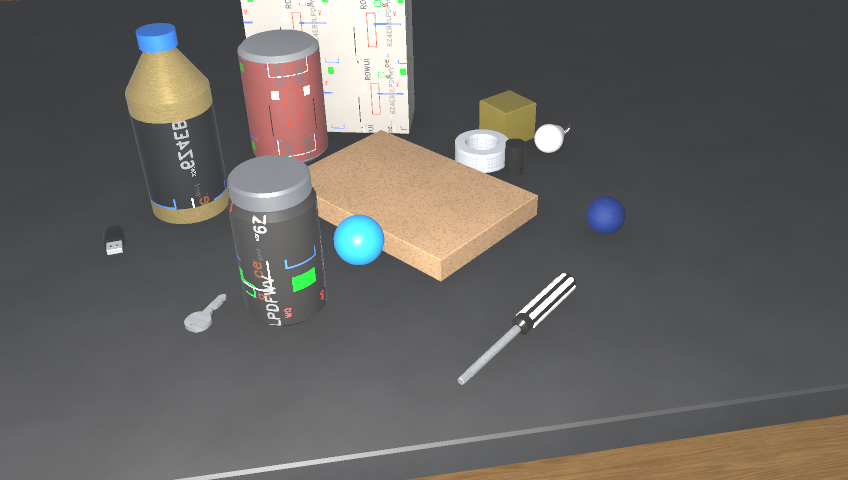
[request] Does the surface at (609, 199) appear deeper in the image than the cube at (508, 115)?
[reply] No
[request] Where along the depth axis is the can at (284, 94), counting from the camera in m? No need to be exact.
[reply] 0.76
[request] How far is the bulb at (551, 136) from me, looking through this camera in m? No need to be exact.
[reply] 0.79
[request] what is distance of the surface at (199, 91) to the camera
Answer in m. No need to be exact.
[reply] 0.67
[request] Which is closer: the surface at (290, 113), the surface at (232, 57)?
[reply] surface at (290, 113)
